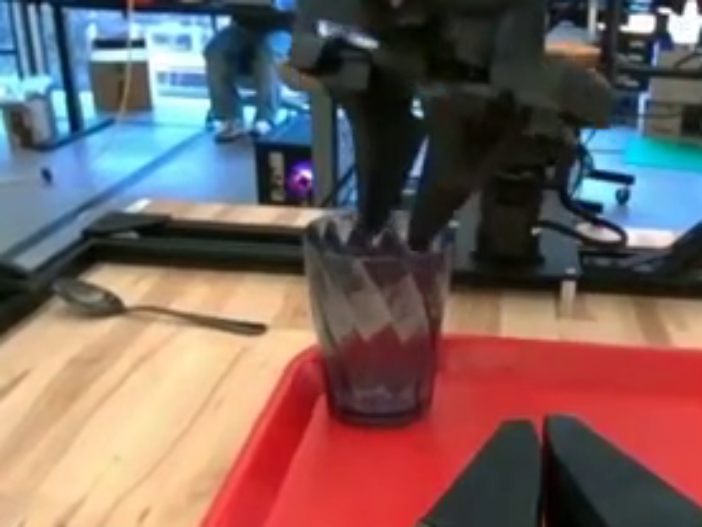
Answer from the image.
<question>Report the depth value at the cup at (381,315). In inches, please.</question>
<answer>18.3 inches from the camera.</answer>
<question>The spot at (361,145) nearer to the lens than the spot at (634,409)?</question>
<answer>Yes.</answer>
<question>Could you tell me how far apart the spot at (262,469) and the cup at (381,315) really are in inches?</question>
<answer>Approximately 4.2 inches.</answer>
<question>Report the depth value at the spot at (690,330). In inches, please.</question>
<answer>Around 24.4 inches.</answer>
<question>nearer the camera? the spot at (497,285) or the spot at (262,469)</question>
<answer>It's the spot at (262,469).</answer>
